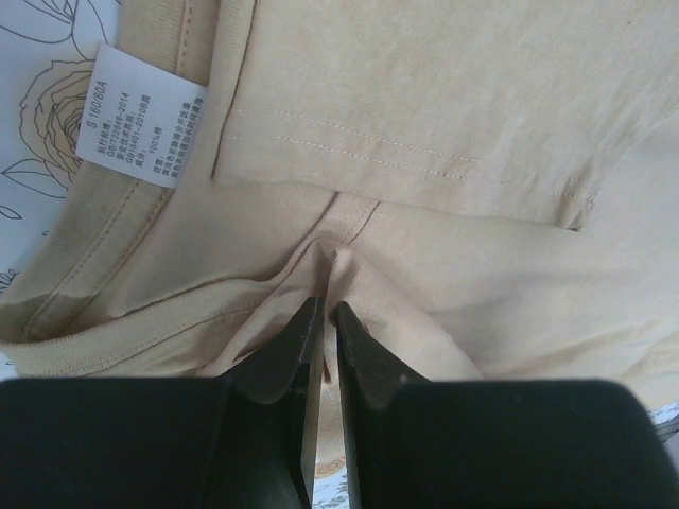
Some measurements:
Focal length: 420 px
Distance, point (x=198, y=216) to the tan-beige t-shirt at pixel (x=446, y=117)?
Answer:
roughly 9.4 cm
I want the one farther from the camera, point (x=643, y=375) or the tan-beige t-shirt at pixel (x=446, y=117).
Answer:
point (x=643, y=375)
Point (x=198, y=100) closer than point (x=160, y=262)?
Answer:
yes
